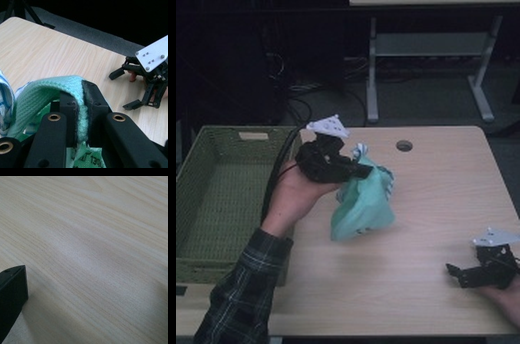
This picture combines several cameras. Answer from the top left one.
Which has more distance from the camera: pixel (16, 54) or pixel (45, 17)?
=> pixel (45, 17)
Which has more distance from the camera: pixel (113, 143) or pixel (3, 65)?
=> pixel (3, 65)
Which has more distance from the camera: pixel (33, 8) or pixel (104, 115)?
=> pixel (33, 8)
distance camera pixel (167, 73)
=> about 330 millimetres
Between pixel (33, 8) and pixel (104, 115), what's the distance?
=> about 2034 millimetres
